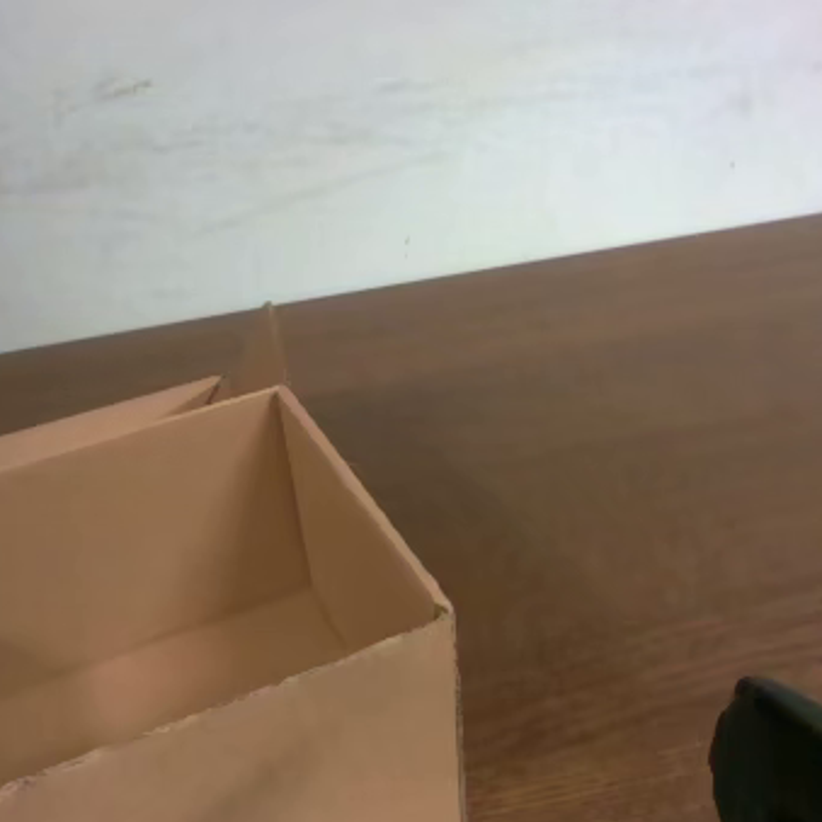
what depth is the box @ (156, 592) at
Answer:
31.8 cm
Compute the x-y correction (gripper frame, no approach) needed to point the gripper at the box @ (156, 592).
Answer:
7.8 cm to the left and 12.4 cm down
